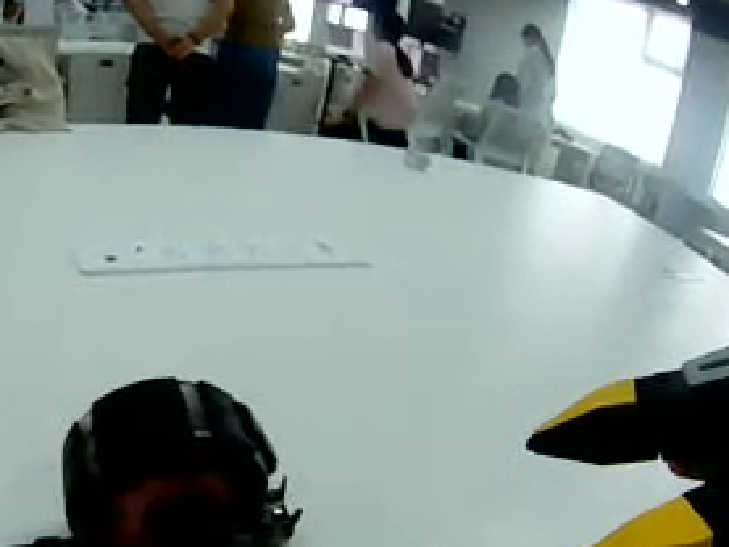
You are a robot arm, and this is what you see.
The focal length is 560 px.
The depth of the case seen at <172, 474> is 18.2 cm.
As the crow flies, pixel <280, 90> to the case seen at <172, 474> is 360.2 cm.
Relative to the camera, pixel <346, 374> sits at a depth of 40.1 cm.
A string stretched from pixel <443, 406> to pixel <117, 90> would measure 311.6 cm.
